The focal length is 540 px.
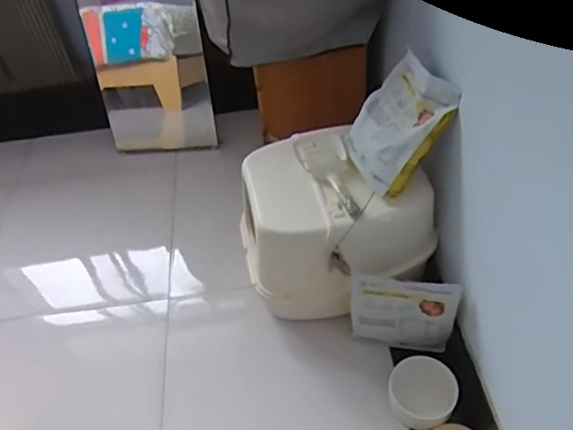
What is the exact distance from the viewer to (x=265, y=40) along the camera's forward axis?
5.203 ft

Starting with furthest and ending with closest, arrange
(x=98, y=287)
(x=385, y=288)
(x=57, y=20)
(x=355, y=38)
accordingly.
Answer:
(x=98, y=287), (x=57, y=20), (x=355, y=38), (x=385, y=288)

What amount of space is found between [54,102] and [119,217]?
531mm

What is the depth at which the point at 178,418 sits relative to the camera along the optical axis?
140.9 cm

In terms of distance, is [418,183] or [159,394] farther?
[159,394]

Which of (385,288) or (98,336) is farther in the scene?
(98,336)

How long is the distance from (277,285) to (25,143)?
1.294m

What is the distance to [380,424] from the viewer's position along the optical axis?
133.2 centimetres

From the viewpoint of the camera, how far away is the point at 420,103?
1.274 metres

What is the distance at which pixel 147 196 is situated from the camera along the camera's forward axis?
7.470 ft

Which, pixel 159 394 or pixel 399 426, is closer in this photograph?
pixel 399 426

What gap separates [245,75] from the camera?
1.939 m

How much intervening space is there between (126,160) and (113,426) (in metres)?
1.089

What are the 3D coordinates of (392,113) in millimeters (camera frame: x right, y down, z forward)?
(261, -250, 1324)

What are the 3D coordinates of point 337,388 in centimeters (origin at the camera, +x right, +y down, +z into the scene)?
(13.3, 45.4, 141.6)

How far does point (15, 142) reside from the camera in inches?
82.87

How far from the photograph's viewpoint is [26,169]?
6.698 feet

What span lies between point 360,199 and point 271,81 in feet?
2.127

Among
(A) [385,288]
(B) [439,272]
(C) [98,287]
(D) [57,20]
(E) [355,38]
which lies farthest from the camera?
(C) [98,287]

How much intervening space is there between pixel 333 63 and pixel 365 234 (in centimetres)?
67.4

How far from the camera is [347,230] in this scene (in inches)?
49.01

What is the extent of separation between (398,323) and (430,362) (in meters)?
0.120

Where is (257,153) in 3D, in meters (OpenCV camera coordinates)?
(-0.077, -0.165, 1.455)
